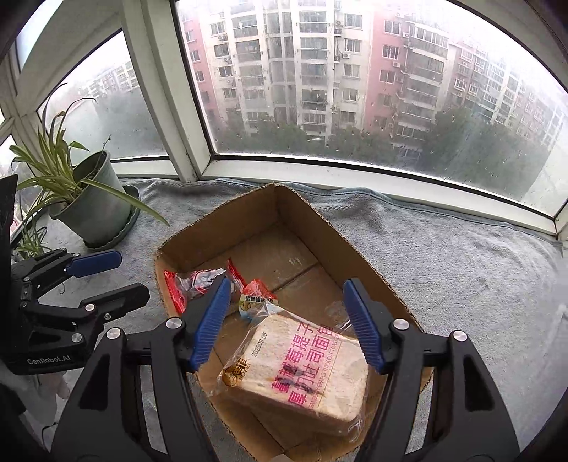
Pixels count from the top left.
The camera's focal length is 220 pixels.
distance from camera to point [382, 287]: 17.3 centimeters
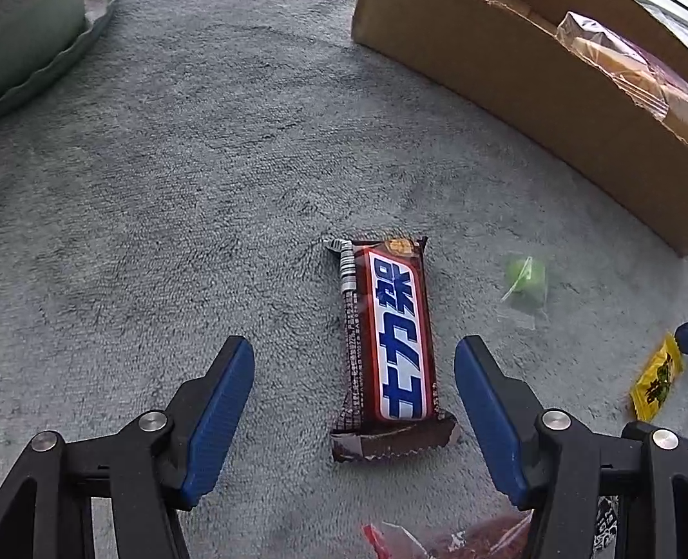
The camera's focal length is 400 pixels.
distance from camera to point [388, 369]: 11.8 centimeters
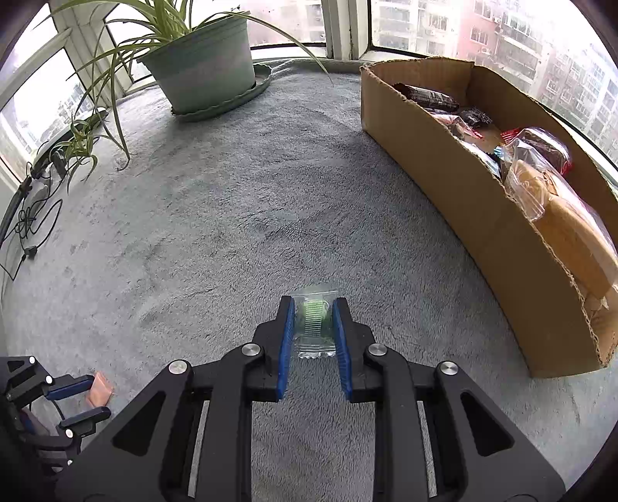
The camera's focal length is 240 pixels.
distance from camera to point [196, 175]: 19.4 centimeters
